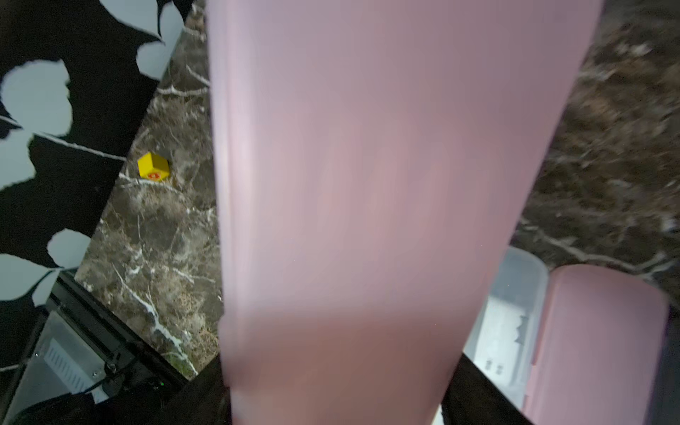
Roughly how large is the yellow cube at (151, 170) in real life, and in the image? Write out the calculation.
Physical span ~ 3.9 cm
Edges: (149, 179), (157, 155)
Span in the image = sqrt((157 - 149)**2 + (179 - 155)**2) = 25 px
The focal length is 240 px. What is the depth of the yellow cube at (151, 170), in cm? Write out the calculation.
Distance from the camera = focal length * physical span / span in the image = 240 * 3.9 / 25 = 37.4 cm
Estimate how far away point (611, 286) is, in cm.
21.5
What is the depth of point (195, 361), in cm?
33.0
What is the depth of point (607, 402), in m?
0.196
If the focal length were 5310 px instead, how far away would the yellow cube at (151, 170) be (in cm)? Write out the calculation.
Distance from the camera = focal length * physical span / span in the image = 5310 * 3.9 / 25 = 828.4 cm
